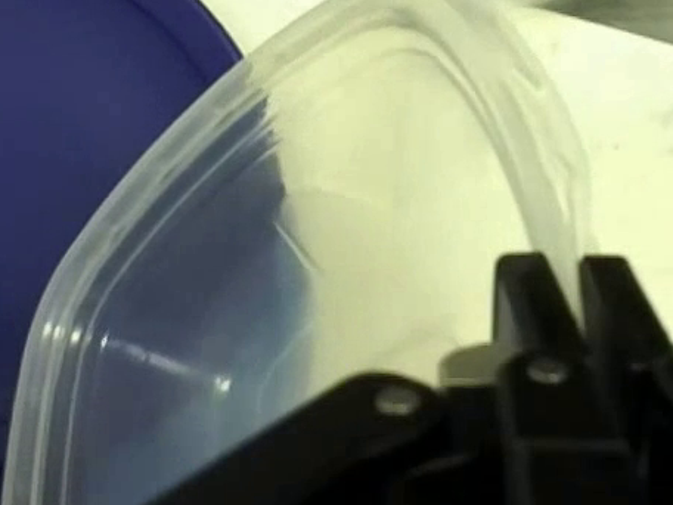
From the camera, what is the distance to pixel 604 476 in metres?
0.100

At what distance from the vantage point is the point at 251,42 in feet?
1.310

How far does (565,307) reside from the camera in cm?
15.1

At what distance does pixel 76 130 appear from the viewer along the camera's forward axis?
0.385 metres

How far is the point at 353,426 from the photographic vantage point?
0.381ft

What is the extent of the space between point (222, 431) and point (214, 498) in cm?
13.4

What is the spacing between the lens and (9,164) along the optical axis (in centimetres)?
38.6

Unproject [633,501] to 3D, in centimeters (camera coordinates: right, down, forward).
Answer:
(2.7, 2.2, 9.7)

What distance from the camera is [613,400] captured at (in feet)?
0.455

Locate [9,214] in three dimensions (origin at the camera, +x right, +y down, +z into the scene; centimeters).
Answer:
(-11.5, -1.3, 38.7)

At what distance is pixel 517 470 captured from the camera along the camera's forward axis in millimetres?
102

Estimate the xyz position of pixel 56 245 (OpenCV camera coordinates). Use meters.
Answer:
(-0.099, -0.002, 0.388)

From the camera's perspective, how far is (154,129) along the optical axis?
0.384 m
